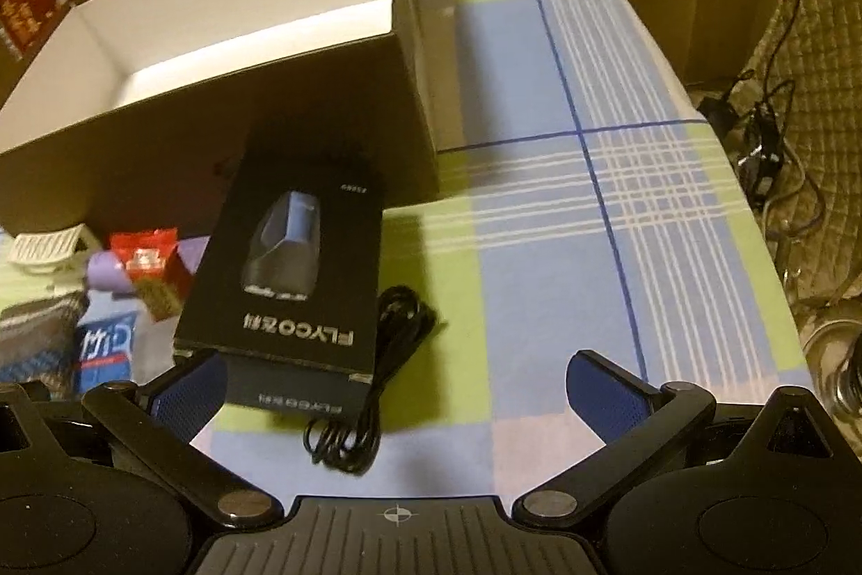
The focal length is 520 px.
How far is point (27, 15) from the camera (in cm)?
53.8
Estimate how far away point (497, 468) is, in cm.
21.2
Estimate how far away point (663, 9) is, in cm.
70.5
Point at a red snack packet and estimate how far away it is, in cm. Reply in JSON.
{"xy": [156, 270], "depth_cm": 26.6}
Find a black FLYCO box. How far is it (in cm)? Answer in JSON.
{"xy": [284, 289], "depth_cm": 21.0}
